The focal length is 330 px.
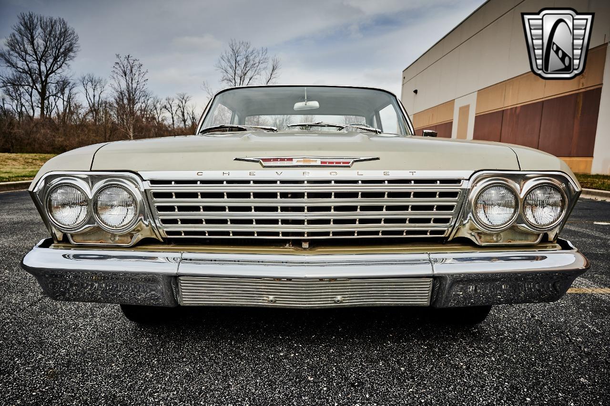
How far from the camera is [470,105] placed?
59.8 feet

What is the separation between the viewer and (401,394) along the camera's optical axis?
1384 millimetres

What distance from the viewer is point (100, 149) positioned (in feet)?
4.81

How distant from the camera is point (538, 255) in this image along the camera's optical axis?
1.38 metres

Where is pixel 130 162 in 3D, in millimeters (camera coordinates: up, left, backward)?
(166, 721, -1377)

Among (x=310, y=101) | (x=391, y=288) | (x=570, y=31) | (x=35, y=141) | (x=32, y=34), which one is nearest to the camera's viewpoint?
(x=391, y=288)

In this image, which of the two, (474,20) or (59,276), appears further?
(474,20)

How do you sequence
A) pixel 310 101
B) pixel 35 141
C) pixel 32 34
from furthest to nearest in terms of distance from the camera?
pixel 32 34 > pixel 35 141 > pixel 310 101

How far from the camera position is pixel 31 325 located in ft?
6.28

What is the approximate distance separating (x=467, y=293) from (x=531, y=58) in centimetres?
1550

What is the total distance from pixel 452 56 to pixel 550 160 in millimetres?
21618

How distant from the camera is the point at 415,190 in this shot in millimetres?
1345

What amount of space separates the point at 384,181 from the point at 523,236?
0.68 m

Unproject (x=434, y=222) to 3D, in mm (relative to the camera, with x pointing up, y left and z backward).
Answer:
(-83, -552, -1420)

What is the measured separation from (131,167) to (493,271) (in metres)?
1.52

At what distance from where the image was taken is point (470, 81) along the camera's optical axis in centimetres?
1816

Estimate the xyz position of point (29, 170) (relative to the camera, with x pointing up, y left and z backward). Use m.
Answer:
(1.24, 10.57, -12.76)

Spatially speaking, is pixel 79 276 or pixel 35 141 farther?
pixel 35 141

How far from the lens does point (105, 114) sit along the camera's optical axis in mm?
26359

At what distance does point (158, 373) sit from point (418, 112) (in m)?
26.7

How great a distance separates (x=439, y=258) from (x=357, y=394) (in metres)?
0.66

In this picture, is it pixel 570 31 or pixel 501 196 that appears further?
pixel 570 31

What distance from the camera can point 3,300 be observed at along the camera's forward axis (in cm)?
224
